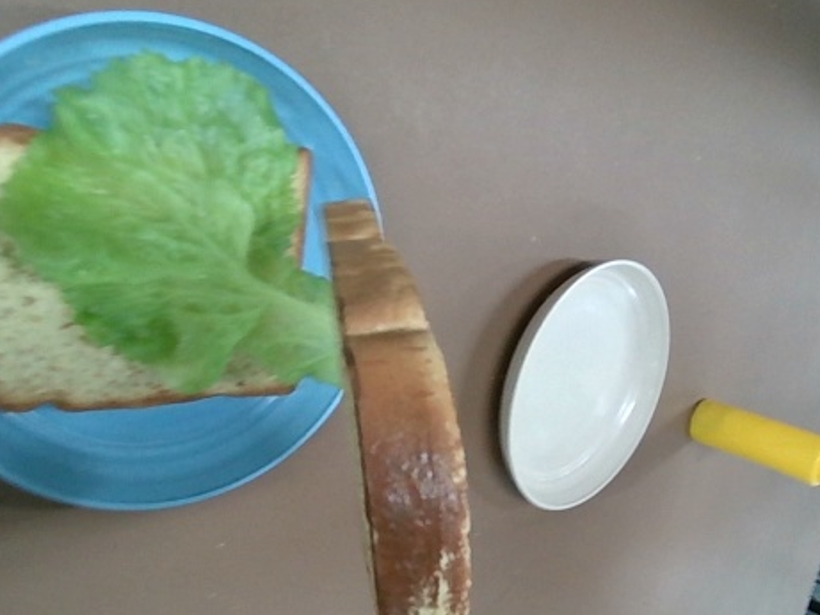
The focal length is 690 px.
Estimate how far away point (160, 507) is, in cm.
30.9
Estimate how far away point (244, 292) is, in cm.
29.2
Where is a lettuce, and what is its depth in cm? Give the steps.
Position in the image: (153, 203)
Edge pixels: (115, 61), (197, 391)
Size in the image = √((197 − 115)² + (391 − 61)²) = 340 px
True size ≈ 13.3 cm
Distance = focal length × true size ÷ size in the image = 690 × 13.3 ÷ 340 = 27.0 cm
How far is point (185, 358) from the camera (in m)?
0.292
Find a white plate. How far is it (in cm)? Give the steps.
Position in the image: (589, 361)
Edge pixels: (535, 503), (632, 262)
Size in the image = √((632 − 535)² + (503 − 262)²) = 260 px
True size ≈ 19.9 cm
Distance = focal length × true size ÷ size in the image = 690 × 19.9 ÷ 260 = 52.8 cm
